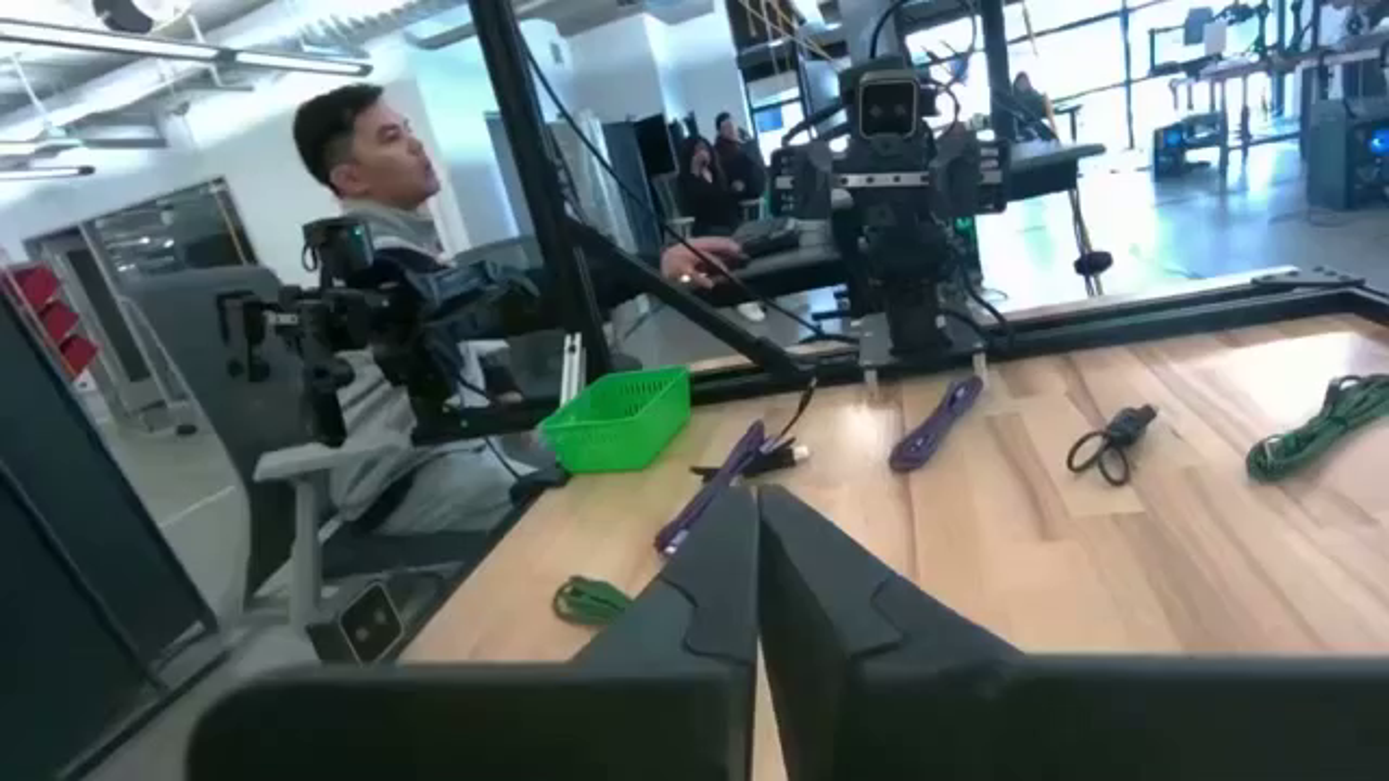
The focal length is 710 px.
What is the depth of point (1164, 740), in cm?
3.6
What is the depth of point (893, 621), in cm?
6.5
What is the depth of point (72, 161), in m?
4.661
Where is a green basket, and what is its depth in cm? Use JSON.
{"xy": [610, 430], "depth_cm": 65.2}
